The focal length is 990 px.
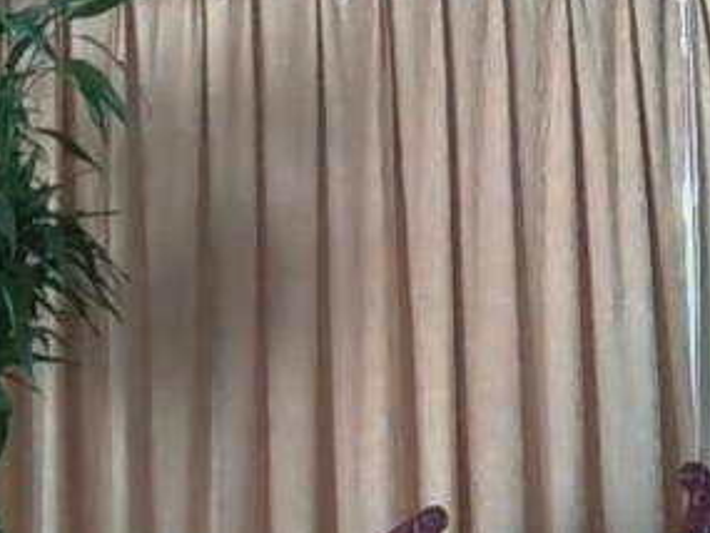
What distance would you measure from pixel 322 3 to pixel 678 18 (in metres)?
0.987

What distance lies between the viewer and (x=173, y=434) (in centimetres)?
267.1

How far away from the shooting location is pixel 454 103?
2.748 meters

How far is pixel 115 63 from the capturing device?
111.49 inches

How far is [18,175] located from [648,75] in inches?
64.79

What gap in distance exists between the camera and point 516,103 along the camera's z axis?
2.729 m

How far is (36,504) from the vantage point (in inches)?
104.63

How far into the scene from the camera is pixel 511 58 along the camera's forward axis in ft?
9.006

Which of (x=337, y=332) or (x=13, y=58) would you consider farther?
(x=337, y=332)

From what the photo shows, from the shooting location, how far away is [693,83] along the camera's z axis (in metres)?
2.673

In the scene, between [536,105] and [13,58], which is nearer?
[13,58]

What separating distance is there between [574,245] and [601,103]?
402mm

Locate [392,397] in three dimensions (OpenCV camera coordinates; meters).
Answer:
(0.102, 0.354, 2.621)

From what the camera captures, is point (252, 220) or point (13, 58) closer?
point (13, 58)

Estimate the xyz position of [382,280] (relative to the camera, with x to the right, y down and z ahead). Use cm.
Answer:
(7.7, 4.0, 268.2)

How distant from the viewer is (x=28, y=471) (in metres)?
2.677

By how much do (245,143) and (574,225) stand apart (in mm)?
933

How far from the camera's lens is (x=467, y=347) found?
263.9cm

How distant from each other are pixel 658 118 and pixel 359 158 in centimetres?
82.3

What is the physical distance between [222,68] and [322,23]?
306 millimetres

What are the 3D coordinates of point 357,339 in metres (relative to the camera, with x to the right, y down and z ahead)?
(0.009, 0.203, 2.675)
